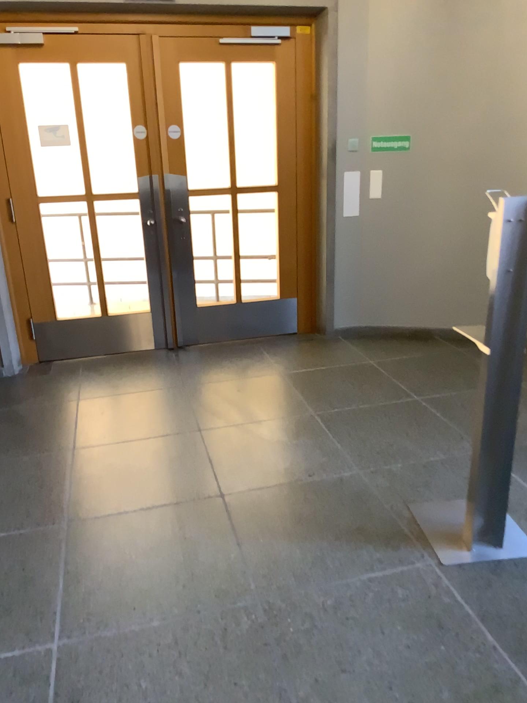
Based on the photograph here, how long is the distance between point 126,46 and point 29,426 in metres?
2.59

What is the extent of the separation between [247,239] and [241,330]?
74 centimetres

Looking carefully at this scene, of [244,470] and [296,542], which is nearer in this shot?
[296,542]

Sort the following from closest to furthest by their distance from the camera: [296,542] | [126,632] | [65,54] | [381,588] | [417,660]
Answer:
1. [417,660]
2. [126,632]
3. [381,588]
4. [296,542]
5. [65,54]

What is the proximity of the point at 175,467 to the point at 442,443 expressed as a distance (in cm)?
141

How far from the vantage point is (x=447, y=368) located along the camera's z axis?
401 cm

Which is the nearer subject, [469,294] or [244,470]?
[244,470]

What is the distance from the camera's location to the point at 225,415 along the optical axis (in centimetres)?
351

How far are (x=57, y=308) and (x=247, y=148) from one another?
1869mm

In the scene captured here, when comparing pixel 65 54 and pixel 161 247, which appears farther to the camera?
pixel 161 247

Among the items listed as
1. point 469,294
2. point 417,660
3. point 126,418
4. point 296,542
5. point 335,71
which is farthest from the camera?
point 469,294

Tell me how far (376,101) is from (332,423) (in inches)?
97.5

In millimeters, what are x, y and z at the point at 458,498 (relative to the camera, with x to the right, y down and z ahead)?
(880, 658, 2631)

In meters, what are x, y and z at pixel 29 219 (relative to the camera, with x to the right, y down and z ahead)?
(-1.65, -0.93, 4.11)

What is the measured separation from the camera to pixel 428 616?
200 cm

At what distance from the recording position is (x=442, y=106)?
4.19m

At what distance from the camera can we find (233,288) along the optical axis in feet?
15.3

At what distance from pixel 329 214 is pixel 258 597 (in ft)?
10.5

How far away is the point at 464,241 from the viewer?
14.9 feet

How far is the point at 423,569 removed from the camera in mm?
2216

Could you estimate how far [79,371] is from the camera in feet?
13.9

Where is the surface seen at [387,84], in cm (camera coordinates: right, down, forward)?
(91, -195, 424)

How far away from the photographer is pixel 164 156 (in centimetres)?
416
